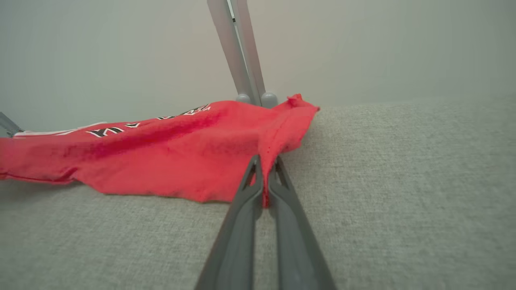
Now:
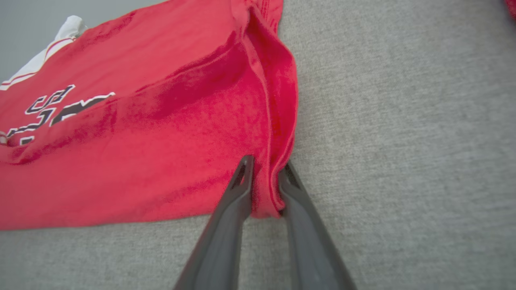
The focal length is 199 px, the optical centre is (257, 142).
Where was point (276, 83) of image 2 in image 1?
moved
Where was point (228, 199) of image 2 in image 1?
on the gripper
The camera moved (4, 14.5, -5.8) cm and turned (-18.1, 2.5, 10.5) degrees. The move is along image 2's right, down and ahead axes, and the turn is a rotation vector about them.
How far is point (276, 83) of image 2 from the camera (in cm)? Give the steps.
In image 1: it moved, so can't triangulate
Depth by eye ≈ 10.9 cm
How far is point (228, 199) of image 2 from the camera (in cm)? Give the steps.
In image 1: it moves with the camera, so can't triangulate
Depth by eye ≈ 7.4 cm
